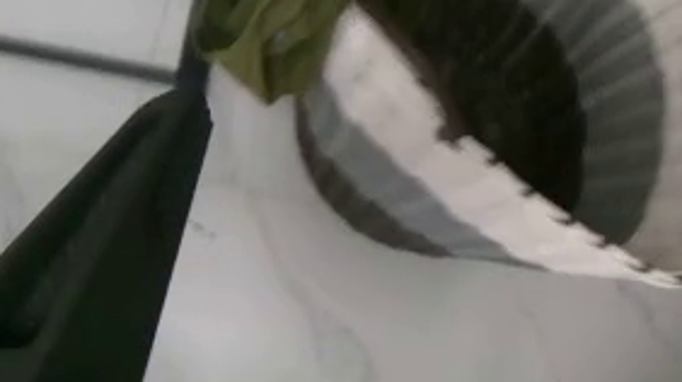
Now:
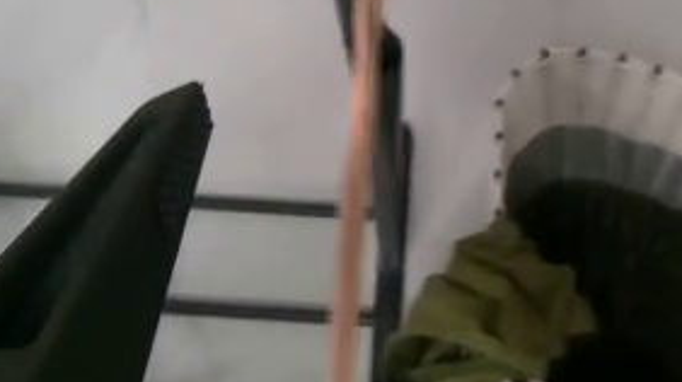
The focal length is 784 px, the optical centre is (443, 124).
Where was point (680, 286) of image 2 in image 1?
[501, 78]
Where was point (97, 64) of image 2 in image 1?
out of view
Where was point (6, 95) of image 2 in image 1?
out of view
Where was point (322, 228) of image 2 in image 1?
out of view
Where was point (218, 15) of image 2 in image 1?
out of view
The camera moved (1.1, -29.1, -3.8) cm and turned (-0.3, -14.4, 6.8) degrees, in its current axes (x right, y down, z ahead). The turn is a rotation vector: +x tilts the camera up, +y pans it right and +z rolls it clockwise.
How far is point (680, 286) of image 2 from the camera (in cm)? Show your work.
In image 1: (501, 78)
Lens distortion: small
Corrected for the turn = (501, 78) rotated by (0.3, 14.4, -6.8) degrees = (700, 52)
Shift in y = 52 - 286 = -234 px
Pixels from centre = 52 - 124 = -72 px
Depth = (focal length * move down - pixels from centre * move ahead) / shift = (784 * (-29.1) - (-72) * (-3.8)) / (-234) = (-22814.4 - 273.6) / (-234) = -23088 / (-234) = 98.7 cm
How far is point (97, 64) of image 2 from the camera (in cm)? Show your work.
In image 1: out of view, so can't triangulate
Depth by eye: about 115.1 cm
